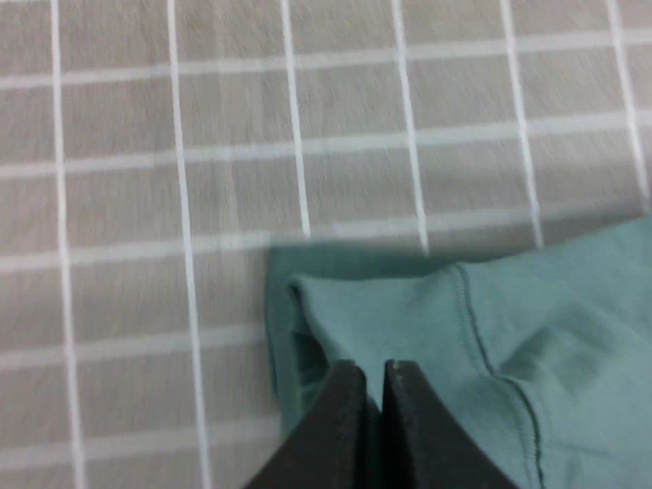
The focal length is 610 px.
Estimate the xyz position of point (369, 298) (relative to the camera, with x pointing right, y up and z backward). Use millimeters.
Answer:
(17, -21, -233)

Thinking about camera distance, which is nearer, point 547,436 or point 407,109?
point 547,436

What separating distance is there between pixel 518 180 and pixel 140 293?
0.16 m

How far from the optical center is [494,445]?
0.752ft

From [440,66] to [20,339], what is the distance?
199 mm

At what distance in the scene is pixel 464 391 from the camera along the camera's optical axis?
9.08 inches

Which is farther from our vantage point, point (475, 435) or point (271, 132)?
point (271, 132)

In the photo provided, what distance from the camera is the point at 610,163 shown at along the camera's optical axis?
0.821ft

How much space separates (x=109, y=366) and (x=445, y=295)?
13.0 cm

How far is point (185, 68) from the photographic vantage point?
10.13 inches

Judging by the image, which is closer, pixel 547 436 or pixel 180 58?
pixel 547 436

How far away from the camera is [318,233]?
0.24 metres

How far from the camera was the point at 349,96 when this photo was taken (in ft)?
0.84

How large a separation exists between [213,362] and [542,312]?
128 mm

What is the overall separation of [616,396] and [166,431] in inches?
6.64

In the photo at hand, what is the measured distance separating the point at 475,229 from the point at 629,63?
0.330 ft

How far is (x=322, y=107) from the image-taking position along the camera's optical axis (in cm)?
25.4

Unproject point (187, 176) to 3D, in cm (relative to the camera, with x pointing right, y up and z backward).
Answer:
(-5.5, 2.7, -24.9)

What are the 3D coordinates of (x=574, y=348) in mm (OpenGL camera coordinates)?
(94, -39, -226)

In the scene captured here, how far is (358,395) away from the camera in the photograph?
0.321 ft

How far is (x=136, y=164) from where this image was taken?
9.86 inches
